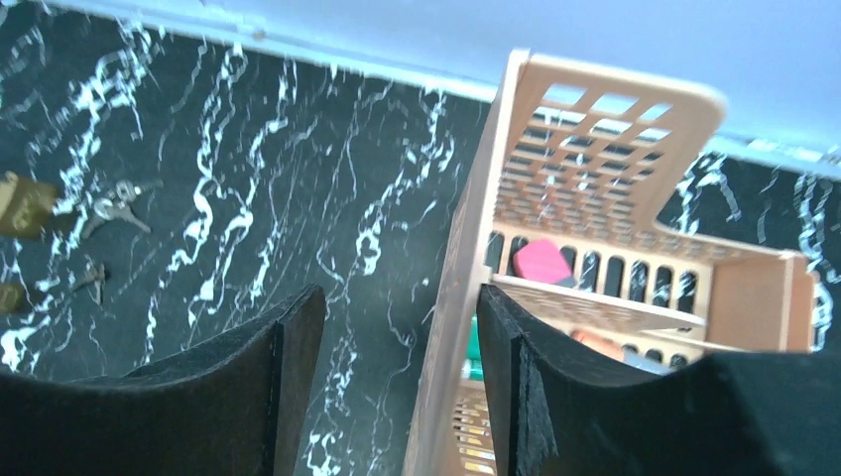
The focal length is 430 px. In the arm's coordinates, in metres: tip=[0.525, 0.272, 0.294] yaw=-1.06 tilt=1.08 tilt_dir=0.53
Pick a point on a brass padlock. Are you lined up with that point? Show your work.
Brass padlock: at (27, 195)
Where the gripper would land if lowered straight down: (418, 317)
Error right in the image ~ -0.362 m
Error up in the image ~ 0.111 m
Image right, in the arm's axes = (cos(yaw), sin(yaw)) = (cos(-1.06), sin(-1.06)) = (0.489, -0.872)
Image up, in the arm's axes = (-sin(yaw), cos(yaw)) = (0.872, 0.489)
Move = error right * image right + error up * image up = -0.362 * (0.489, -0.872) + 0.111 * (0.872, 0.489) = (-0.080, 0.370) m
Target = tip + move = (0.525, 0.272) + (-0.080, 0.370) = (0.445, 0.642) m
Distance to move = sqrt((-0.080)**2 + 0.370**2) = 0.379 m
Lined up (within 0.02 m)? 0.379 >= 0.02, so no
